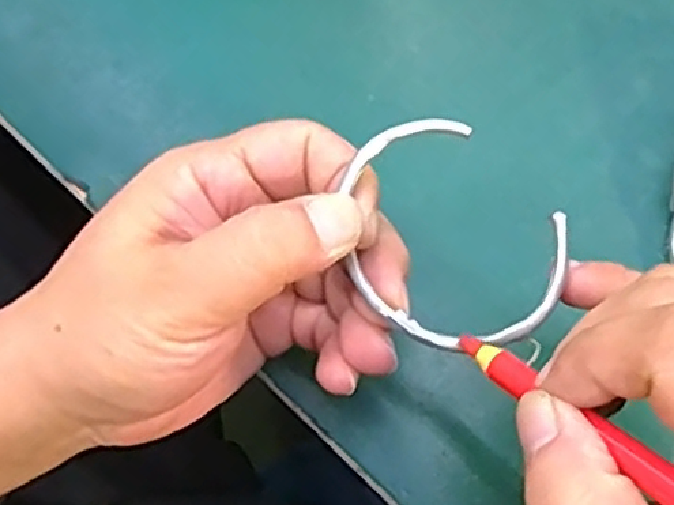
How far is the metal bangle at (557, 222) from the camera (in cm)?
22.4
